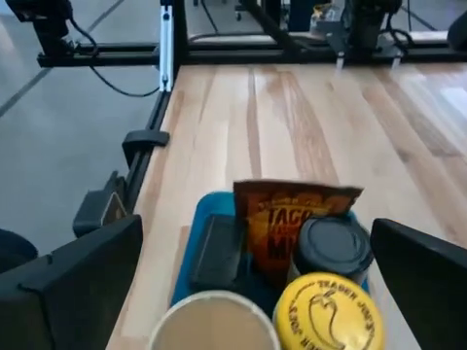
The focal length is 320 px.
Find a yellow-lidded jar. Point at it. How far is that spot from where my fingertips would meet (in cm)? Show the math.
Where the fingertips would meet: pixel (260, 231), depth ≈ 10.9 cm
Yellow-lidded jar: pixel (328, 319), depth ≈ 14.2 cm
Forward = object depth - fingertip depth = 14.2 - 10.9 = 3.3 cm
Right of the fingertips ≈ 3.4 cm
Down from the fingertips ≈ 4.6 cm
Total distance = √(forward² + right² + down²) = √(3.3² + 3.4² + 4.6²) = 6.6 cm
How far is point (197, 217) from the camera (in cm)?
25.5
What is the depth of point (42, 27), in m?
0.589
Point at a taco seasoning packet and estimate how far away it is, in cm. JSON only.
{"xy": [275, 203], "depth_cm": 21.5}
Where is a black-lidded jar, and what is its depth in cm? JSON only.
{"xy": [332, 248], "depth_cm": 17.6}
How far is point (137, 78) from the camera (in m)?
2.439
